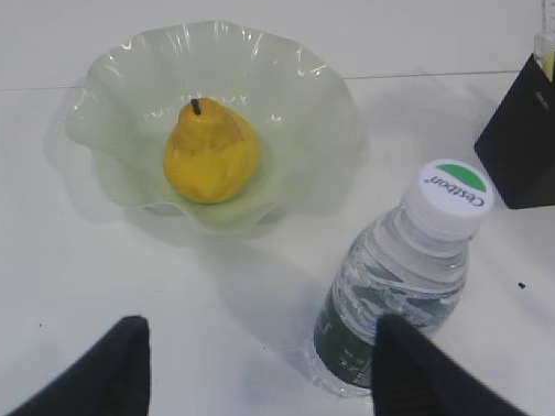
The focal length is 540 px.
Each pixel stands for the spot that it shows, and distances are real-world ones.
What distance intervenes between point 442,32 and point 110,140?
386 mm

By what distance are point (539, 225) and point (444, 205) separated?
277 millimetres

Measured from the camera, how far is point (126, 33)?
1.733 ft

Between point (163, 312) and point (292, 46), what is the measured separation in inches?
9.69

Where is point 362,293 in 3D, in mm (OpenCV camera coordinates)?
(41, 41, 264)

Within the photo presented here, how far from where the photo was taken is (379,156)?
18.68 inches

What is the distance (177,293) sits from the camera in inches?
14.53

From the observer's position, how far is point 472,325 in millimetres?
387

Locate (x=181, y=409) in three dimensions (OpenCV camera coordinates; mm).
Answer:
(-58, 121, 323)

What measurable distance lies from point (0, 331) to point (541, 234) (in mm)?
404

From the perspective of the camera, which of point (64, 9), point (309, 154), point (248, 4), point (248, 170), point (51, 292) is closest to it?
point (51, 292)

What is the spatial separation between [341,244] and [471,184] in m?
0.195

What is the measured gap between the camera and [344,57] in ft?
1.807

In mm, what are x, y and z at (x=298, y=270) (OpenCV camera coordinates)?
(16, 45, 394)

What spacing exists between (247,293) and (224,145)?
10.4 cm

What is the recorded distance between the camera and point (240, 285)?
1.244 ft

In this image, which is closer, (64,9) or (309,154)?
(309,154)

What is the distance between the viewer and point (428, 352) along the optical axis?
100 millimetres

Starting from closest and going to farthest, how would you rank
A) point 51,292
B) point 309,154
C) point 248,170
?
point 51,292 < point 248,170 < point 309,154

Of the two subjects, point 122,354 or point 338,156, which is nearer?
point 122,354

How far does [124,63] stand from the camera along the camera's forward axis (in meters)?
0.428

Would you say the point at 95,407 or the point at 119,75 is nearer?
the point at 95,407

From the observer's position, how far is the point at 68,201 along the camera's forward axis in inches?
15.84
